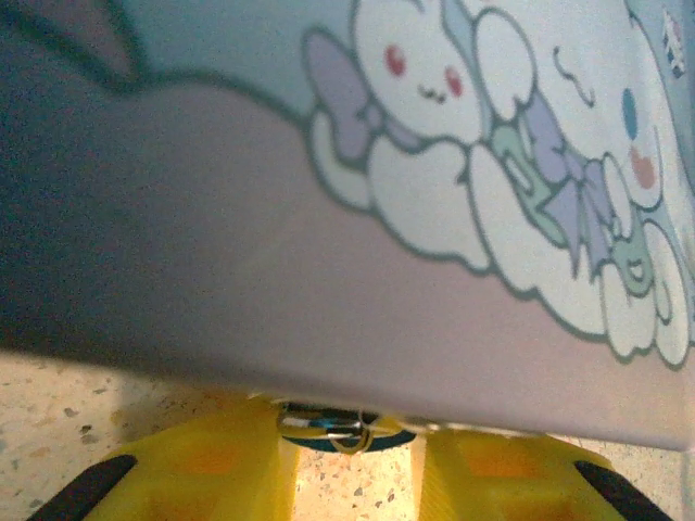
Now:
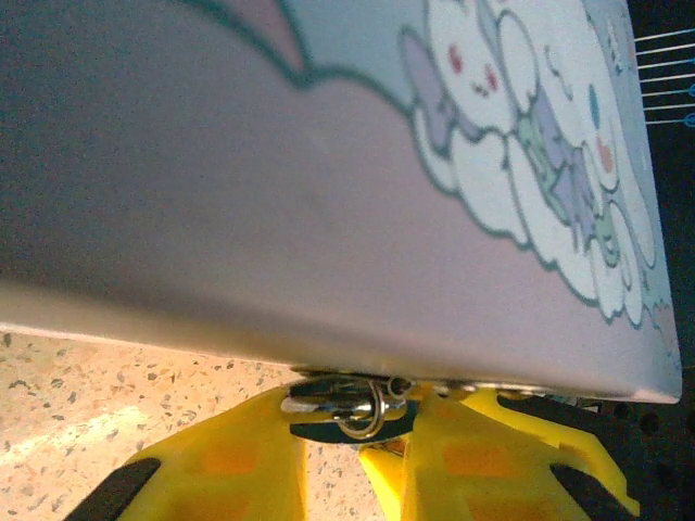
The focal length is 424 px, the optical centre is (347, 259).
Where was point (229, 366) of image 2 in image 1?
[390, 498]
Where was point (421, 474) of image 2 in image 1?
on the gripper
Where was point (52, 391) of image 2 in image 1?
out of view
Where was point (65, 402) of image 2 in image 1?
out of view
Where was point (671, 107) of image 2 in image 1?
out of view
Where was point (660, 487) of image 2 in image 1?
out of view
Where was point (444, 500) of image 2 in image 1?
on the gripper
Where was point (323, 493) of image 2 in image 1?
out of view
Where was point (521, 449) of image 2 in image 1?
on the gripper
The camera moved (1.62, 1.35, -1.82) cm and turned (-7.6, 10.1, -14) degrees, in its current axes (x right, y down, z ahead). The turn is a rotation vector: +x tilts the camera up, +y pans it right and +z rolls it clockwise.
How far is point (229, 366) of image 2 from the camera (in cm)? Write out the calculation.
In image 1: (390, 498)
Lens distortion: small
With the camera's turn undone = (390, 498) rotated by (7.6, -10.1, 14) degrees = (266, 425)
Parallax in y = 425 - 366 = 59 px
Pixels from centre = 425 - 259 = 166 px
Depth = (focal length * move down - pixels from centre * move ahead) / parallax = (424 * 1.35 - 166 * (-1.82)) / 59 = (572.4 - (-302.12)) / 59 = 874.52 / 59 = 14.8 cm
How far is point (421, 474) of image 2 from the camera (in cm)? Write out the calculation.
In image 1: it moves with the camera, so can't triangulate
Depth ~ 6.0 cm
